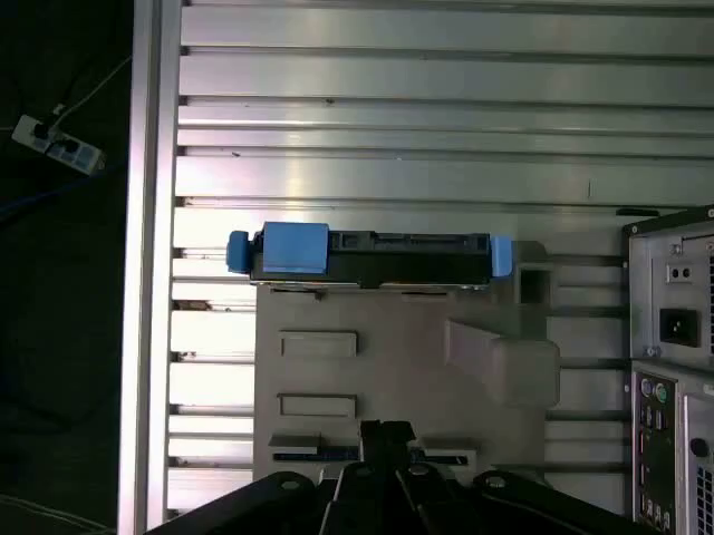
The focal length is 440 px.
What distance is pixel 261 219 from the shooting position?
1.120 feet

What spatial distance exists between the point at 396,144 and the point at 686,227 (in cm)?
20.5

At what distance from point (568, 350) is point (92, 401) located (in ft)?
3.987

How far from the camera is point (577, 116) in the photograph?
343mm

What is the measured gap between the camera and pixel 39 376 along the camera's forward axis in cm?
115.2

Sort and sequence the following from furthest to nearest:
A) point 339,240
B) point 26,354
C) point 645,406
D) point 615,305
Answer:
1. point 26,354
2. point 615,305
3. point 645,406
4. point 339,240

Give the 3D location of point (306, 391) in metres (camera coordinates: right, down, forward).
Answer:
(-0.035, 0.088, 0.327)

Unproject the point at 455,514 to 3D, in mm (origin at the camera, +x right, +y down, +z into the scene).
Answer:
(20, 48, 88)

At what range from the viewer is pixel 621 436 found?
33.6cm

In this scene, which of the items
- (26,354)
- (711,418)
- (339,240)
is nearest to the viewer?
(339,240)

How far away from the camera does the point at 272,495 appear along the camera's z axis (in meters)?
0.101

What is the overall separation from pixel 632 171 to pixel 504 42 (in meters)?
0.141

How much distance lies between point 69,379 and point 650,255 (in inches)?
51.52

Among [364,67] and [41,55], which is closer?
[364,67]

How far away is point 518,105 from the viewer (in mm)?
345

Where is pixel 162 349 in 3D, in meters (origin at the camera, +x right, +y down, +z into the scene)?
(-0.147, 0.059, 0.337)

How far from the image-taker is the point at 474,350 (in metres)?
0.243

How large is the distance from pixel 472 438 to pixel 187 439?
215mm

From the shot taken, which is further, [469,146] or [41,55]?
[41,55]

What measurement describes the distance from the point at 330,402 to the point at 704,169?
34.0 centimetres

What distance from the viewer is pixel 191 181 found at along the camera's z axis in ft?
1.124

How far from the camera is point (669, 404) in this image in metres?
0.293
